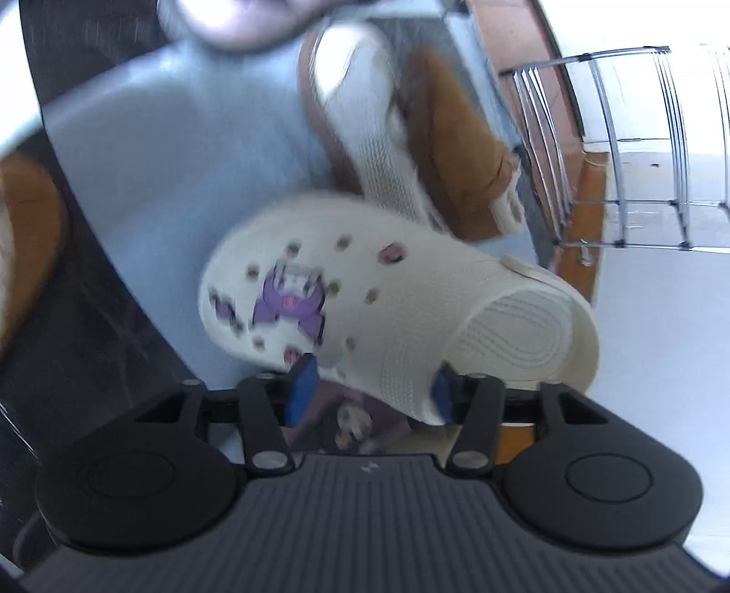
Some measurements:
What's the z-distance of the spot at (579, 138) from the camera? (Unit: millimeters) Tell me briefly. Answer: Looks like 1181 mm.
Answer this for the image: the spot at (596, 272) closer to the camera than the spot at (277, 573)? Answer: nope
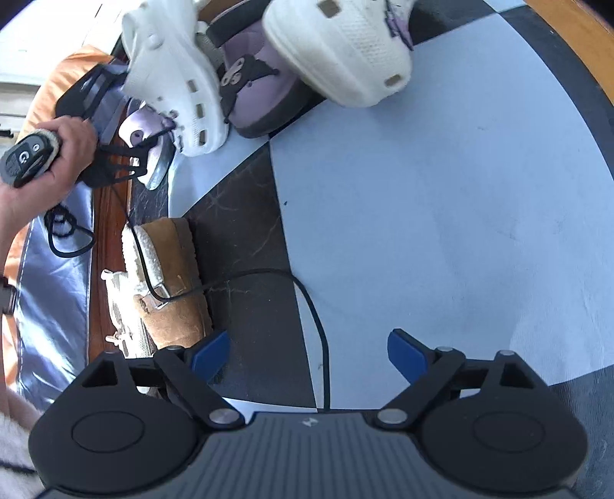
What's the z-distance of the spot at (502, 181) from the camera? (Unit: millimeters) Tell me briefly. Answer: Looks like 145 mm.
Answer this for the image: the spot at (168, 119) closer to the camera than the spot at (458, 129)? Answer: nope
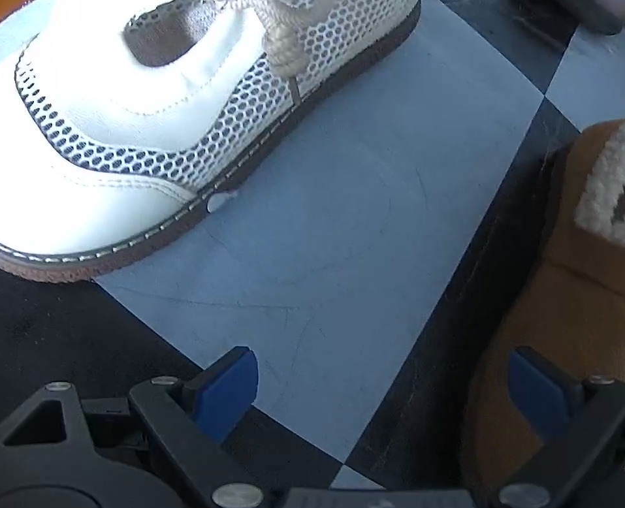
What's the z-distance of the spot at (552, 394) from the camera? (Unit: millimeters) Tell me briefly. Answer: Looks like 105 mm.
Answer this for the image: the spot at (440, 424) closer to the camera than the spot at (18, 364)? Answer: nope
